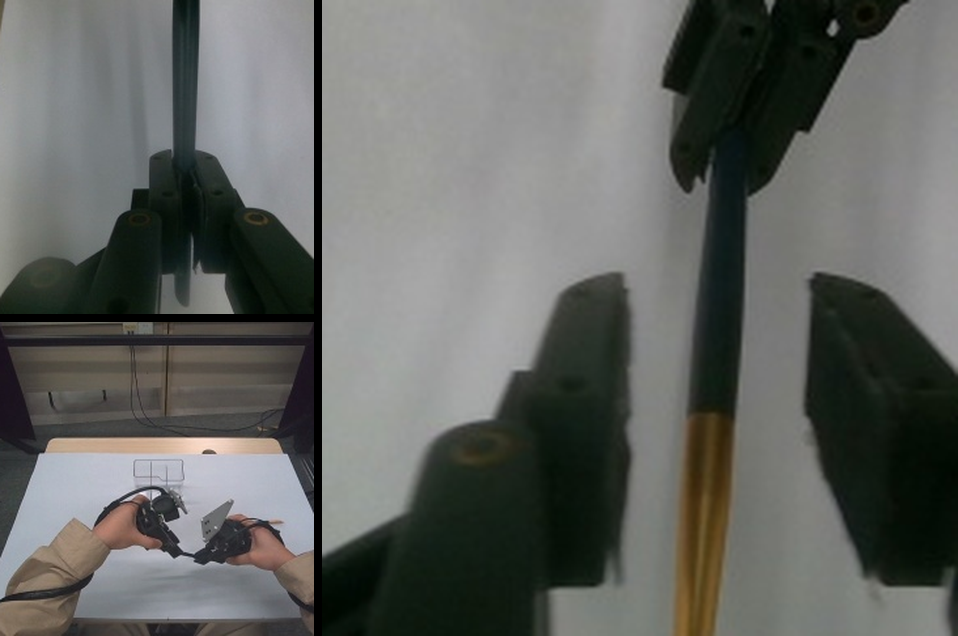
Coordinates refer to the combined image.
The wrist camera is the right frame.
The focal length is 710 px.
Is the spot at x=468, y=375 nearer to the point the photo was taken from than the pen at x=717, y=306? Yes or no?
No
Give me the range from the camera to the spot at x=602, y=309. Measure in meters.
Maybe 0.097 meters.
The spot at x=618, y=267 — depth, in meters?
Maybe 0.197 meters.
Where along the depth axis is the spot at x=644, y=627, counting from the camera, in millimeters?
The depth is 185 millimeters.
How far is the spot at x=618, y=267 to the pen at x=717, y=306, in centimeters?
It comes to 8.2 centimeters.
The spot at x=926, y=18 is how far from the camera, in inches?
Close to 9.2 inches.
